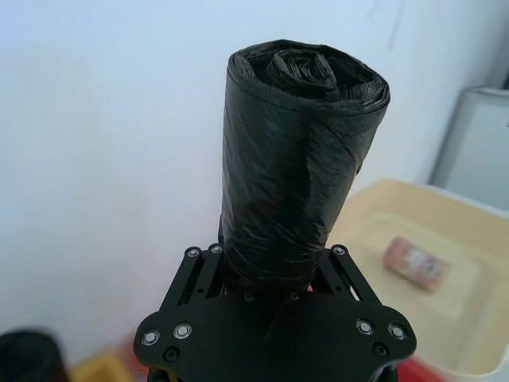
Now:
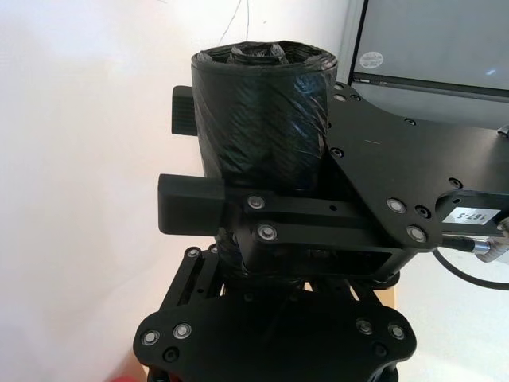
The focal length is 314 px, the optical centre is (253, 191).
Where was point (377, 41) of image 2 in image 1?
out of view
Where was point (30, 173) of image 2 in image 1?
hidden
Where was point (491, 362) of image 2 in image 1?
out of view
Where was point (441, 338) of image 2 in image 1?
out of view
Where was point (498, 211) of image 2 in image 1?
out of view
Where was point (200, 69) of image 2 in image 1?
on the gripper
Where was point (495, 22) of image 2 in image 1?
out of view
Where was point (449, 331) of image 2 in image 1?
out of view
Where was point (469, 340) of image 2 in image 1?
out of view
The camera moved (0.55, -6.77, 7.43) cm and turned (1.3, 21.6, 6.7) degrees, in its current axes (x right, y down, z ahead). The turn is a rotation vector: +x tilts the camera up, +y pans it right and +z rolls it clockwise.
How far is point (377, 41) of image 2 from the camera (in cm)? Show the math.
Match in image 1: out of view, so can't triangulate
Depth ≈ 114.5 cm
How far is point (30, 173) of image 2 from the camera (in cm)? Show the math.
Match in image 1: hidden, so can't triangulate
Depth ≈ 17.5 cm
